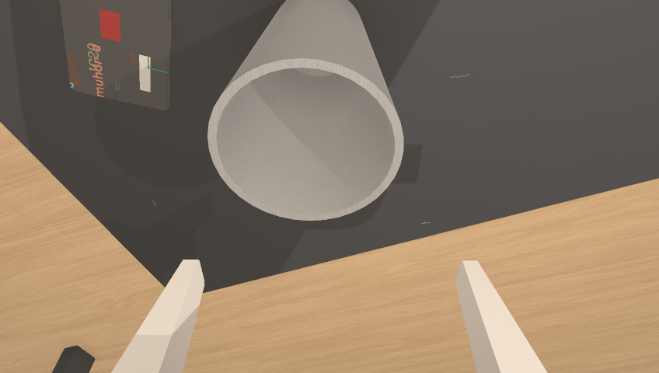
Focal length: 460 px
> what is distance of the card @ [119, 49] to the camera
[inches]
9.6 in
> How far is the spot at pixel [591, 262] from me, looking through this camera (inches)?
50.1 in
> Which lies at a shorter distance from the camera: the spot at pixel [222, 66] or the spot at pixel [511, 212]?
The spot at pixel [222, 66]
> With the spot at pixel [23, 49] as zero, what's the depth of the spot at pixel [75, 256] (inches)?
41.7 in
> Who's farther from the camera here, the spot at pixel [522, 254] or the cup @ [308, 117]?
The spot at pixel [522, 254]
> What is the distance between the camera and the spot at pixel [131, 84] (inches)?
10.1 in
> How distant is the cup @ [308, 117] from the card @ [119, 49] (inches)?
4.3 in
